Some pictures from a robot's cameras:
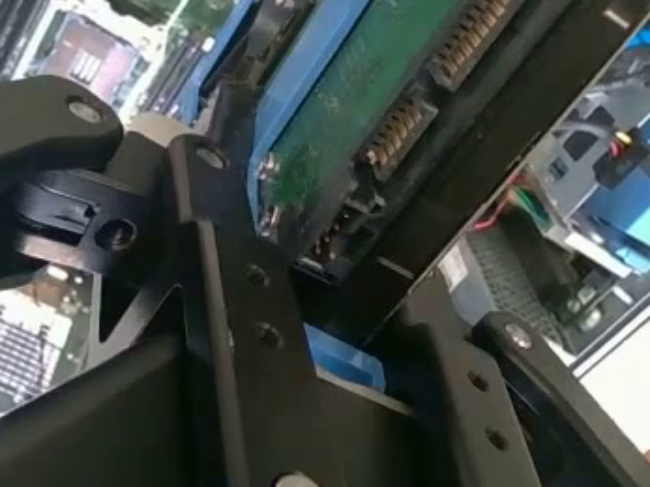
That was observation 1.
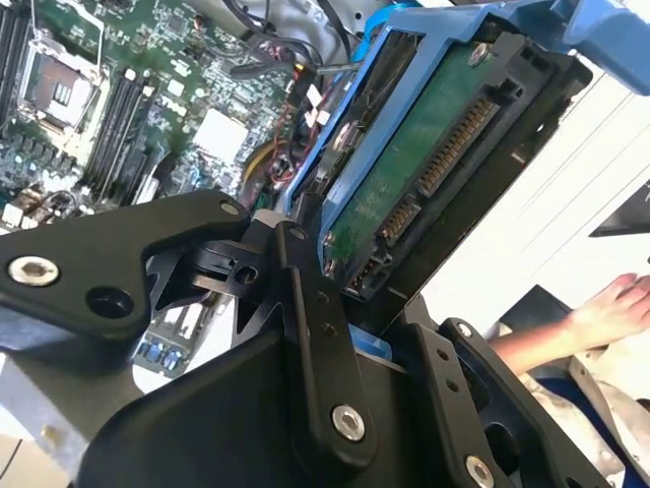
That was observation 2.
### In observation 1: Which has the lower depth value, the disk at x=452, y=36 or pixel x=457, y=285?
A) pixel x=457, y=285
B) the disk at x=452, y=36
B)

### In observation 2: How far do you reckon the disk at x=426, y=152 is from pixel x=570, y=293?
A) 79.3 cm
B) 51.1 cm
A)

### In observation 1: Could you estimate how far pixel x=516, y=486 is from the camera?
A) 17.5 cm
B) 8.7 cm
B)

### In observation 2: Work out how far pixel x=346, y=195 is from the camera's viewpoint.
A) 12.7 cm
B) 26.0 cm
A)

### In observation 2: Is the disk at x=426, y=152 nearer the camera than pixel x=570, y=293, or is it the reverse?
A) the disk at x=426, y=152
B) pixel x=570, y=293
A)

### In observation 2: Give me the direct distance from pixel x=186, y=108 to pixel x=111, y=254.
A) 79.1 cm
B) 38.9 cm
B)

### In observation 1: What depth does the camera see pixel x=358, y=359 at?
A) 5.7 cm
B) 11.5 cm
B)

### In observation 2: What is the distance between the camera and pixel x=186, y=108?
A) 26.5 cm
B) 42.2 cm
B)

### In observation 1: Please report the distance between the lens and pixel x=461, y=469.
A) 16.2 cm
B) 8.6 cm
B)

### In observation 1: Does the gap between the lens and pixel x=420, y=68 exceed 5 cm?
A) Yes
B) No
A)

